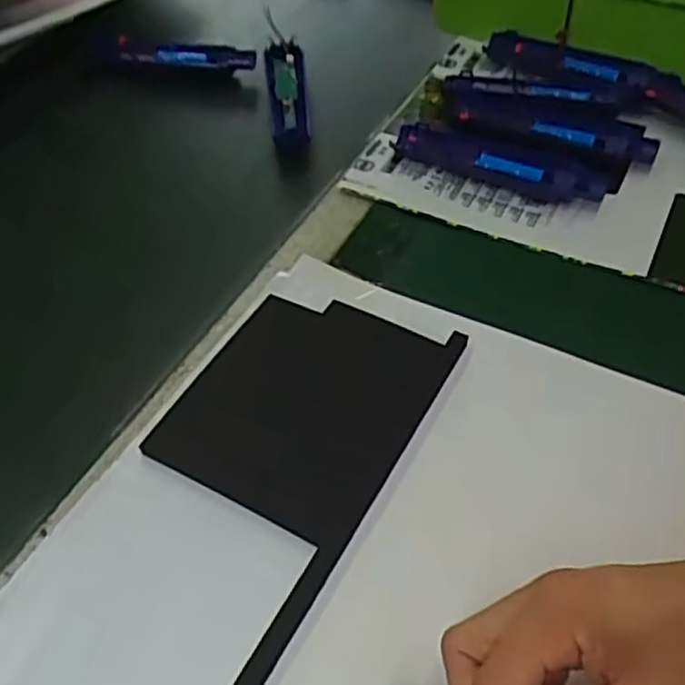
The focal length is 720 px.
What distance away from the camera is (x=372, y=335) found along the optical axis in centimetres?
46.1

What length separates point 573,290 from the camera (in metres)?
0.491

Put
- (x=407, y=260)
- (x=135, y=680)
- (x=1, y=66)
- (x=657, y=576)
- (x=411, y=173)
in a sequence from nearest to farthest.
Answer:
(x=657, y=576) → (x=135, y=680) → (x=407, y=260) → (x=411, y=173) → (x=1, y=66)

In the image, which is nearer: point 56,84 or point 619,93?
point 619,93

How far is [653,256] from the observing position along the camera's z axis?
508 mm

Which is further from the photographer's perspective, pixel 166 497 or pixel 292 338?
pixel 292 338

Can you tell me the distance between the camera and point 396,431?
0.427 m

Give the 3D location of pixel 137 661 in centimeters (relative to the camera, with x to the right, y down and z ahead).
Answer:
(-9.8, 15.3, 34.4)

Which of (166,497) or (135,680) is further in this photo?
(166,497)

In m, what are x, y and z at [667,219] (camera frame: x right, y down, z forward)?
(0.243, -0.092, 0.538)

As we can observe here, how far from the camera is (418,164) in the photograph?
58.1 centimetres

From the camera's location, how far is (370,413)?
43.4 centimetres

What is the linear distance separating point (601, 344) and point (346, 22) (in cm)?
58.8

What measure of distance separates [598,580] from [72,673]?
24.5 cm

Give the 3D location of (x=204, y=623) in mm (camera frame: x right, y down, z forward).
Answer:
(-68, 138, 354)

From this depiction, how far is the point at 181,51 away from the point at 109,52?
0.230 ft

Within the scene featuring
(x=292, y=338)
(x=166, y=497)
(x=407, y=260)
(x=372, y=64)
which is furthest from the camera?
(x=372, y=64)

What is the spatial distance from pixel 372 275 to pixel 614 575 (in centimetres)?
29.1

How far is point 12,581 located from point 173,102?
485mm

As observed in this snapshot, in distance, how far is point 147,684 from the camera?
34.1 cm

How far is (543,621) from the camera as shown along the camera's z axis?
0.877 feet

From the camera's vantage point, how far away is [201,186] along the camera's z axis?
2.234 feet

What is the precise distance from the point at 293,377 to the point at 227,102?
14.91 inches
